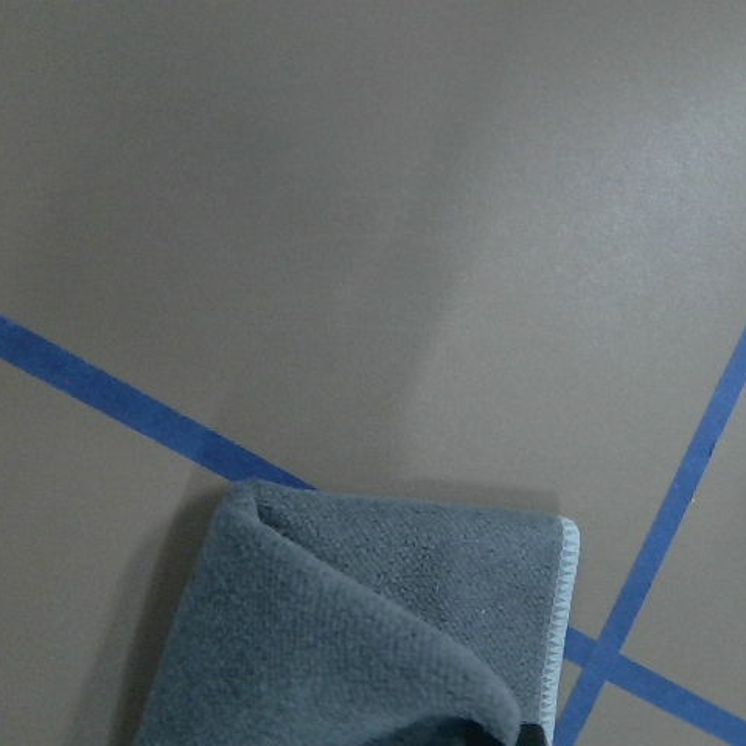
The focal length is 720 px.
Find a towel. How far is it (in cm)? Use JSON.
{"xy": [345, 620], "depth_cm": 18.7}
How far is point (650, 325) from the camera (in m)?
0.255
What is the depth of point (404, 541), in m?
0.214
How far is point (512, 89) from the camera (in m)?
0.239
